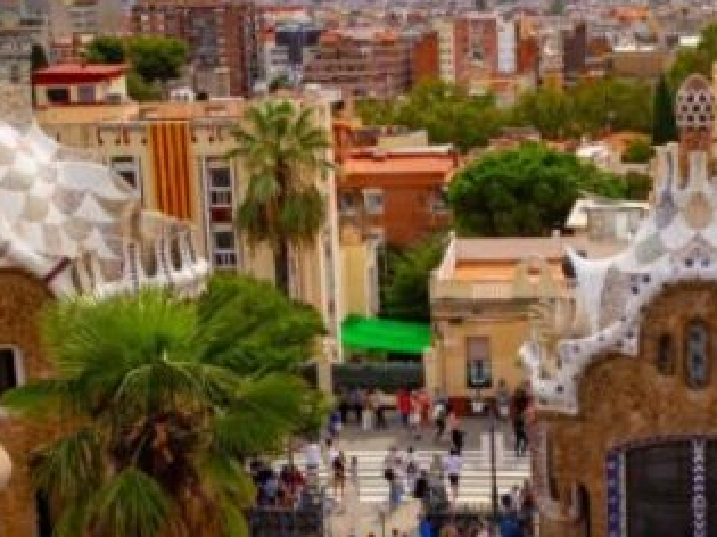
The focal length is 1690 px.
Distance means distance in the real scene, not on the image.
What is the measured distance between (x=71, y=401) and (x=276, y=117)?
23158 millimetres

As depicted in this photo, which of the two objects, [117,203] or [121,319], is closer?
[121,319]

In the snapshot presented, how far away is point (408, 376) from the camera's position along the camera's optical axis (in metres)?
39.0

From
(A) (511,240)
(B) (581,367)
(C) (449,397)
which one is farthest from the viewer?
(A) (511,240)

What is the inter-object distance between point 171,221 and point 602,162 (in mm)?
36749

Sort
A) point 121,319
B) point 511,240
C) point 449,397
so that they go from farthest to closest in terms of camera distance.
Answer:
point 511,240 > point 449,397 > point 121,319

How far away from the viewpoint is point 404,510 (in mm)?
28076

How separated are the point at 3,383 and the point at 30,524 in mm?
2123

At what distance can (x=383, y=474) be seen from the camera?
100 ft

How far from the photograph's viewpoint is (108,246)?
26.6 m

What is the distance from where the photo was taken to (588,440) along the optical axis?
23.6m

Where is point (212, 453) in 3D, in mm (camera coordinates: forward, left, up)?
(16949, 1415, -1826)

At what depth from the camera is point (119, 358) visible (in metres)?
16.7

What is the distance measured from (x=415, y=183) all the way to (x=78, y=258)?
35.5 metres

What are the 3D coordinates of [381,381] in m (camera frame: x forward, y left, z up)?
(39.33, -0.54, -2.60)

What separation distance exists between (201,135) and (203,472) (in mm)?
25708

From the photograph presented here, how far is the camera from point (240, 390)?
664 inches

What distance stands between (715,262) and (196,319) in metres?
8.04

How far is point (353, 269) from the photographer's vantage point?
47132 millimetres

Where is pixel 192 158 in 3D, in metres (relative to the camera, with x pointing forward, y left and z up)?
(42.04, 4.00, 2.69)

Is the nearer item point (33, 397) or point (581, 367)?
point (33, 397)

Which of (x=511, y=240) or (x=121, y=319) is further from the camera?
(x=511, y=240)

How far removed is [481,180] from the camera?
177 ft
